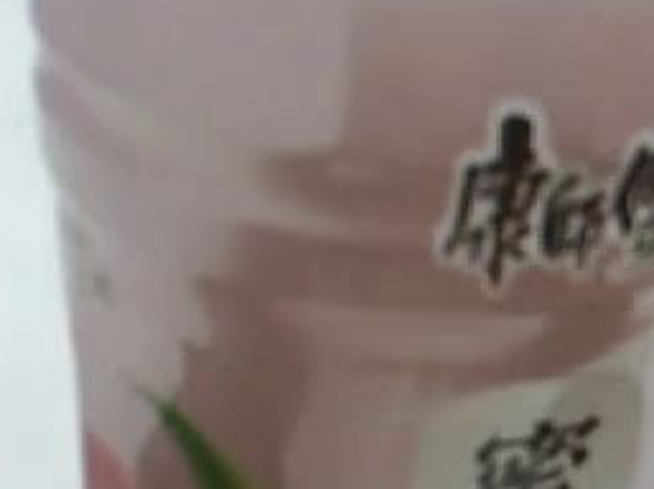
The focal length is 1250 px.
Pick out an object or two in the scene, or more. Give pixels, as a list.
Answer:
- bottle (405,340)

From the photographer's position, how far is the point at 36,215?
1.133ft

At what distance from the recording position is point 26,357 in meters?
0.292

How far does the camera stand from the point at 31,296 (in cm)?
31.2

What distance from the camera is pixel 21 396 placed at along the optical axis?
27.9cm
